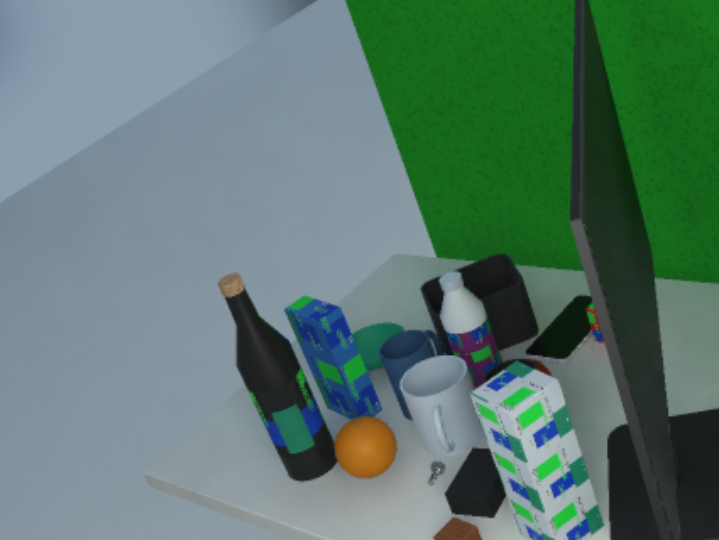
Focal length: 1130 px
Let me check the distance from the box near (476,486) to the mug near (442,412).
0.12 m

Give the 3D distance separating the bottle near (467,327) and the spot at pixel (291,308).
0.25 m

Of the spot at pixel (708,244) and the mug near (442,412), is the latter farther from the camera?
no

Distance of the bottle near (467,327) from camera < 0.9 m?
no

